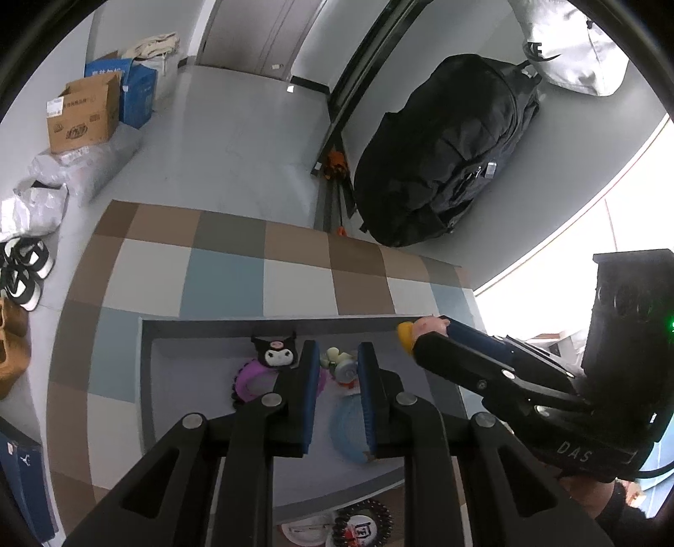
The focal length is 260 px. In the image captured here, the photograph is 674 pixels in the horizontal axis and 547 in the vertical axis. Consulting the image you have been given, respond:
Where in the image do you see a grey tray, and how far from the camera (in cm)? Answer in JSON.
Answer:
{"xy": [269, 326], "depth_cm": 12.8}

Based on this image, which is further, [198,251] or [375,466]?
[198,251]

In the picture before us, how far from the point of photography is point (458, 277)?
32.8 cm

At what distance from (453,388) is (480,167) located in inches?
13.94

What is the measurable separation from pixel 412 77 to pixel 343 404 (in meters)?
0.990

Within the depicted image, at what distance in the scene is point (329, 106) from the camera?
162.8 cm

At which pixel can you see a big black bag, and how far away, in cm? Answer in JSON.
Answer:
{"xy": [442, 147], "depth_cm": 34.2}

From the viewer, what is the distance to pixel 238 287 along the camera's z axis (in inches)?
7.45

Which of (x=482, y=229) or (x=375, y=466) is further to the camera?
(x=482, y=229)

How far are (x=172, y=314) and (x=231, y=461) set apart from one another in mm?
137

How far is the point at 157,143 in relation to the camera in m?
0.755

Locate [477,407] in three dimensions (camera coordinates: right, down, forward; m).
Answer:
(0.151, 0.129, 0.226)

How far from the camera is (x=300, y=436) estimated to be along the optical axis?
0.067m

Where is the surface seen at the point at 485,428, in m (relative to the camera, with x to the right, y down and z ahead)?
(0.045, 0.043, 0.060)

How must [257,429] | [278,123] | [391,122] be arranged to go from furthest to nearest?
[278,123], [391,122], [257,429]

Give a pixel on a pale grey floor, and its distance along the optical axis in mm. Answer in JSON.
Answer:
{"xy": [236, 139], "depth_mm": 965}

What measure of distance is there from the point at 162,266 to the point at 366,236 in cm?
68.8

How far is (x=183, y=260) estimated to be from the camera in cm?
17.7

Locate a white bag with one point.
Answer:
(577,50)

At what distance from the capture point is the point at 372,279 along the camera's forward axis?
25.5 centimetres

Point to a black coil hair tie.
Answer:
(362,522)

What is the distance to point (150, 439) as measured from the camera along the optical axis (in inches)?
2.98

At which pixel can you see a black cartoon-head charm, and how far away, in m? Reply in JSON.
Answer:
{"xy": [274, 353], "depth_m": 0.125}
